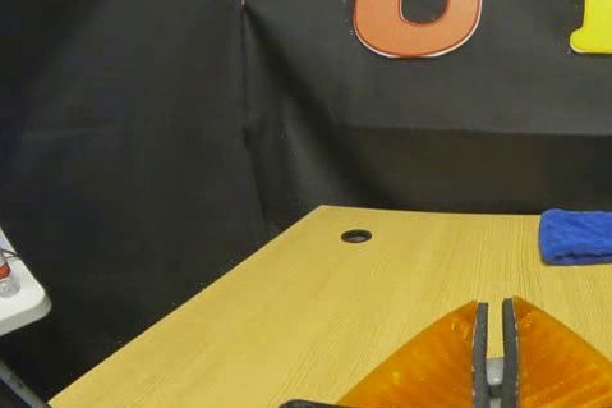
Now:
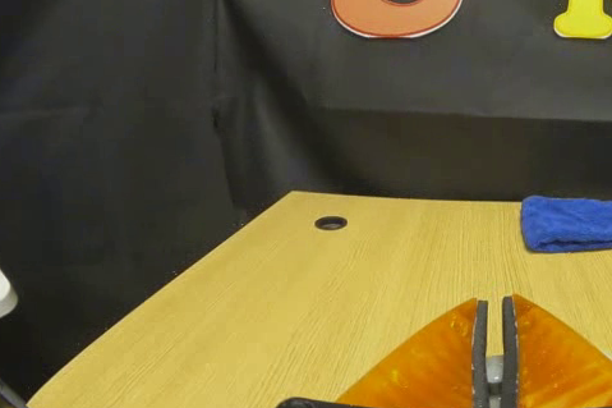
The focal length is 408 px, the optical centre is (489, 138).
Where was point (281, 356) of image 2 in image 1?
[302, 360]
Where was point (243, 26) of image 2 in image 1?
[269, 46]
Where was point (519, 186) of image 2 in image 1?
[540, 200]
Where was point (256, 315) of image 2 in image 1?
[280, 322]
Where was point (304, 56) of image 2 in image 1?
[329, 76]
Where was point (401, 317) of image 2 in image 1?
[417, 326]
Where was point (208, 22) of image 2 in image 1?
[235, 43]
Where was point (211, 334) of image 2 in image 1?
[237, 339]
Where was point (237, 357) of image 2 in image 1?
[260, 361]
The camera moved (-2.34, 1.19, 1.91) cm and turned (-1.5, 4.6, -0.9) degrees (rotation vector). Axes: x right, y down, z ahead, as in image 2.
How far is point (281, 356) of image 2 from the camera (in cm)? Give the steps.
Same point in image 1: (302, 360)
Lens distortion: too large to triangulate
Estimated depth ≈ 28.7 cm
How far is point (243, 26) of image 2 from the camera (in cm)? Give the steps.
Same point in image 1: (269, 46)
Lens distortion: too large to triangulate
Estimated depth ≈ 72.4 cm
